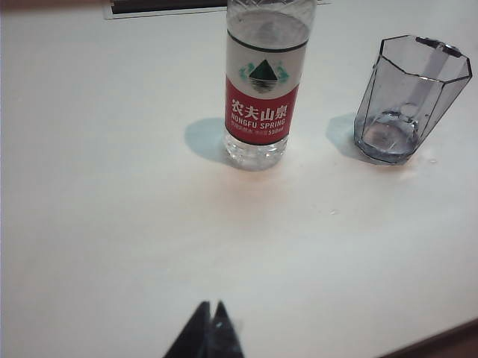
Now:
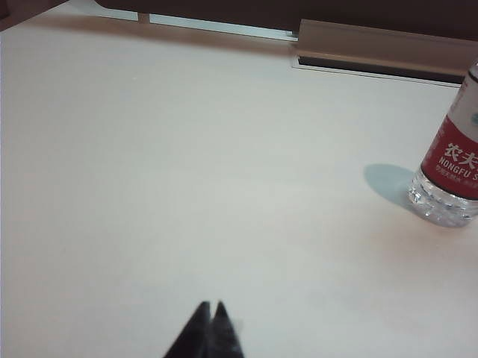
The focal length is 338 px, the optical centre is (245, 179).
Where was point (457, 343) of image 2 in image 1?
[264, 284]
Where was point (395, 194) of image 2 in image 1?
[215, 150]
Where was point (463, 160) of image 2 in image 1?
[247, 114]
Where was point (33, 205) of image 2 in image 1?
out of view
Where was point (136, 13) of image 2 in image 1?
out of view
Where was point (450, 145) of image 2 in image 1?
[233, 101]
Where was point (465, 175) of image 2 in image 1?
[254, 126]
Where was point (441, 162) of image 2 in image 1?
[232, 117]
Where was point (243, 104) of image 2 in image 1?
[48, 85]
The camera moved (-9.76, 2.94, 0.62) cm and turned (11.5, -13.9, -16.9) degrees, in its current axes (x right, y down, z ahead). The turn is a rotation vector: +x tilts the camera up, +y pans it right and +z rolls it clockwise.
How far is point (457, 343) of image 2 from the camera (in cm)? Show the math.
Match in image 1: (264, 284)
Lens distortion: small
Corrected for the turn = (264, 284) rotated by (-11.5, 13.9, 16.9) degrees = (307, 383)
Shift in x = 307 - 457 = -150 px
Pixels from centre = 307 - 245 = 62 px
Depth = (focal length * move right - pixels from centre * move ahead) / shift = (338 * (-9.76) - 62 * 0.62) / (-150) = (-3298.88 - 38.44) / (-150) = -3337.32 / (-150) = 22.2 cm
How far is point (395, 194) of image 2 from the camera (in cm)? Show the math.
Match in image 1: (215, 150)
Lens distortion: small
Corrected for the turn = (215, 150) rotated by (-11.5, 13.9, 16.9) degrees = (296, 222)
Shift in x = 296 - 395 = -99 px
Pixels from centre = 296 - 245 = 51 px
Depth = (focal length * move right - pixels from centre * move ahead) / shift = (338 * (-9.76) - 51 * 0.62) / (-99) = (-3298.88 - 31.62) / (-99) = -3330.5 / (-99) = 33.6 cm
